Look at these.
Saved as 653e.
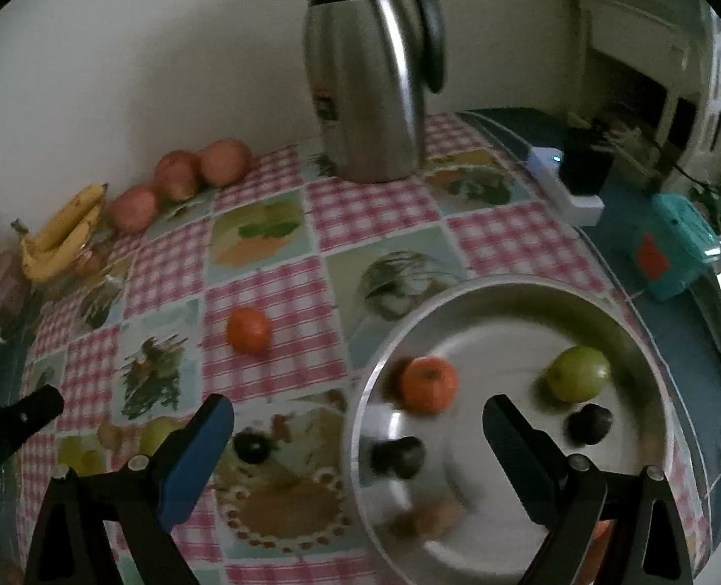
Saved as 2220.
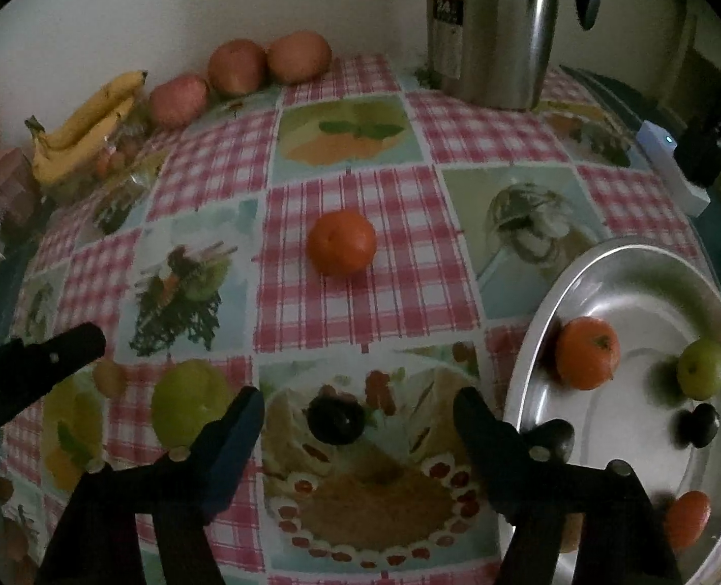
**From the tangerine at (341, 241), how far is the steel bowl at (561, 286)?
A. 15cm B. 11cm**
B. 11cm

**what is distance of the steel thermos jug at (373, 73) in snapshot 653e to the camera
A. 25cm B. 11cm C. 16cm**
A. 25cm

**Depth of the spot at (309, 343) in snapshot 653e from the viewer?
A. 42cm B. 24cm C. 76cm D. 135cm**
B. 24cm

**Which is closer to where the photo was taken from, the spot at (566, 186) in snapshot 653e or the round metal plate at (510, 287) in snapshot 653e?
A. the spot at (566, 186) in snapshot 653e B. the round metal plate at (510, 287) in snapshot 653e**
B. the round metal plate at (510, 287) in snapshot 653e

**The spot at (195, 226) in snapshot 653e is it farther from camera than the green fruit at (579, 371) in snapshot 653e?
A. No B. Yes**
B. Yes

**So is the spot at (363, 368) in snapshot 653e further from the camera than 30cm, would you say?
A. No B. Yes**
A. No

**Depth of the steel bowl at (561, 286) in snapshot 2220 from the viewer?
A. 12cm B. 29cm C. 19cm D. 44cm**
A. 12cm

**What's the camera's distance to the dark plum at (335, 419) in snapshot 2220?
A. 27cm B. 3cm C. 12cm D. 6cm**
C. 12cm

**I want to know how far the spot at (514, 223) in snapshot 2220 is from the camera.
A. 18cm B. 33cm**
A. 18cm

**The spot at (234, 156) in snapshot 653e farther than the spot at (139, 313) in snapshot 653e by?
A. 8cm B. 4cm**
A. 8cm

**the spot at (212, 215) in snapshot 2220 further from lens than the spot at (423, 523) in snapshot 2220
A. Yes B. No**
A. Yes

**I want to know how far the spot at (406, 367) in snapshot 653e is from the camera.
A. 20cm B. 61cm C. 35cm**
A. 20cm

